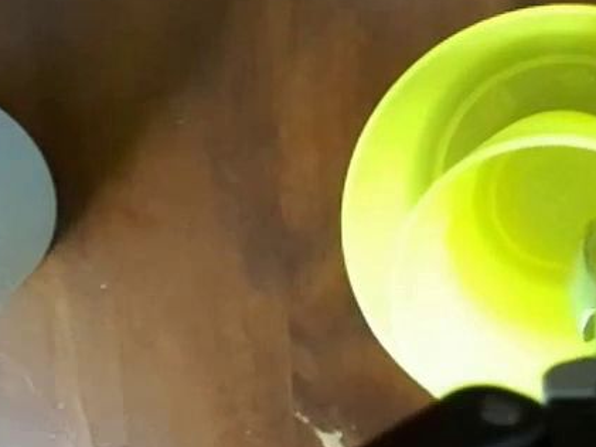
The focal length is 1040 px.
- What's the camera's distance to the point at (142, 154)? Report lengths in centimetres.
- Around 34.5 centimeters
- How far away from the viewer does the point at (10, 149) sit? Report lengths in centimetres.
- Around 33.9 centimeters
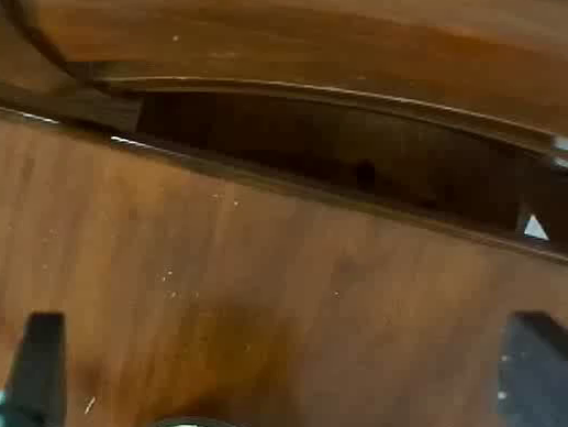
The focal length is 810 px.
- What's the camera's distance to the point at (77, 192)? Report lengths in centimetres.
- Around 49.8 centimeters
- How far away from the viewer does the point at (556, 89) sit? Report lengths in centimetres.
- Around 33.8 centimeters
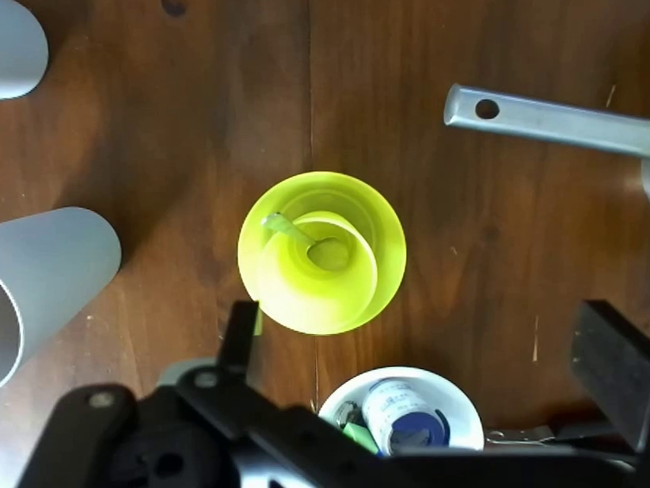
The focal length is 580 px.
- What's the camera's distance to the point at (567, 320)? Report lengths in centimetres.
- Around 46.8 centimeters
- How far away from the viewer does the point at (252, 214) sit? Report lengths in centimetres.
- Around 41.7 centimeters
